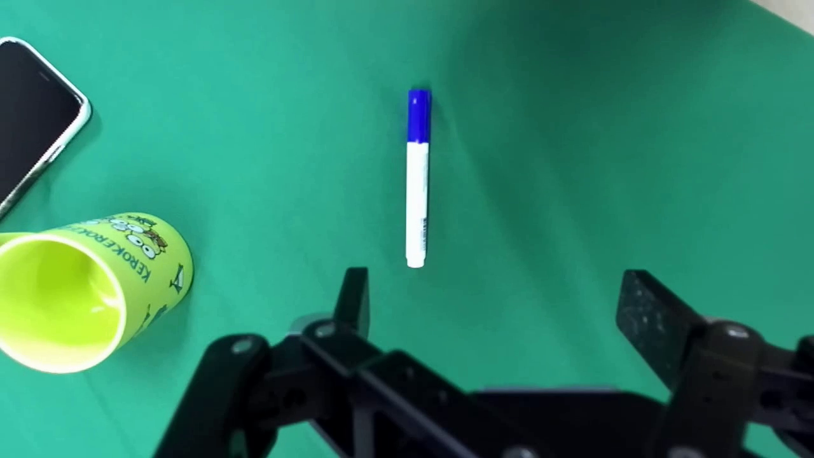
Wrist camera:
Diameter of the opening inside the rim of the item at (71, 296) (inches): 3.2
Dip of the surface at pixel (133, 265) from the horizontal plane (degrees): 90
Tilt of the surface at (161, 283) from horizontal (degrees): 89
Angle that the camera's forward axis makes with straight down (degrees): 11
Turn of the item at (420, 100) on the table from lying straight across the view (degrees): 89
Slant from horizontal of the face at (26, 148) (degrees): 1
